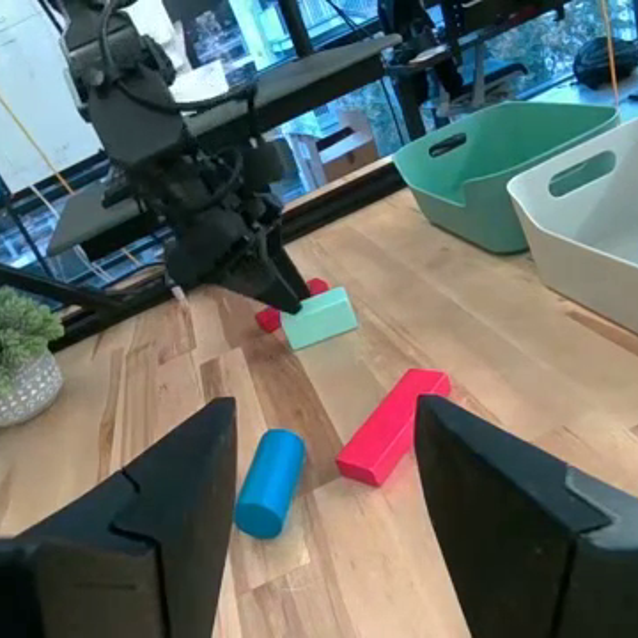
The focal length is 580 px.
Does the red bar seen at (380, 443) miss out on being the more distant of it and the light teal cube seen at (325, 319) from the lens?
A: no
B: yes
B
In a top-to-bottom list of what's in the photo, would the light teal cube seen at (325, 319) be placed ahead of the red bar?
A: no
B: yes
B
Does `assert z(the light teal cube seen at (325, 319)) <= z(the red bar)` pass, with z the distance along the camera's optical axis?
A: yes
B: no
B
